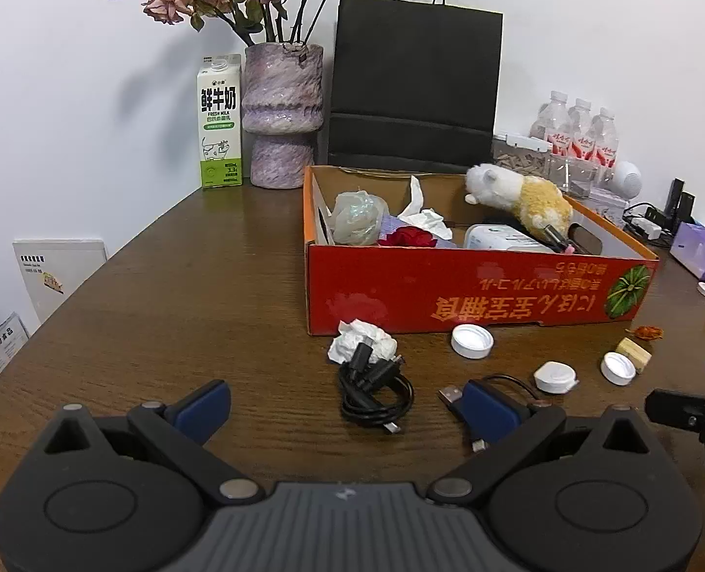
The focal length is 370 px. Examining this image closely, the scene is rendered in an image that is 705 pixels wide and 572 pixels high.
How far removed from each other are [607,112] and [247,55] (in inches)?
26.62

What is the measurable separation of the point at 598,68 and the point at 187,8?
0.748 m

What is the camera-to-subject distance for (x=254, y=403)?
0.663 ft

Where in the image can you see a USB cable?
(453, 397)

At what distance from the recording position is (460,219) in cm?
46.4

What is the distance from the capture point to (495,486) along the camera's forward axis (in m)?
0.060

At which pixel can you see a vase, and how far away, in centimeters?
(284, 112), 50.5 centimeters

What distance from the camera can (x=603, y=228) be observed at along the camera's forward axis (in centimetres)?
34.3

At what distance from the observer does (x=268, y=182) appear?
0.574m

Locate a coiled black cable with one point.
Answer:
[374, 396]

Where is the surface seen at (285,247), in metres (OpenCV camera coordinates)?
(-0.072, -0.042, 0.388)

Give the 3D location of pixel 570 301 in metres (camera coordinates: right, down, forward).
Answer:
(0.182, 0.012, 0.266)

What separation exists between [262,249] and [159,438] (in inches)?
12.68

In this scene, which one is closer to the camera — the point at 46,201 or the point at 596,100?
the point at 596,100

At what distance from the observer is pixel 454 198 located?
0.450 meters

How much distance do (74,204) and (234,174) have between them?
51.1 centimetres

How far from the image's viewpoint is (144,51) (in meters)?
0.543

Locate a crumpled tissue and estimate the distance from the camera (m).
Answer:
(343, 344), 0.226 m

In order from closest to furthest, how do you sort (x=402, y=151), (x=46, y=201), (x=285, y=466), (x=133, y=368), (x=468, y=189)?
(x=285, y=466)
(x=133, y=368)
(x=468, y=189)
(x=402, y=151)
(x=46, y=201)

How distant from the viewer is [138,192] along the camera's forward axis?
69.8 centimetres

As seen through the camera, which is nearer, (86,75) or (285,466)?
(285,466)
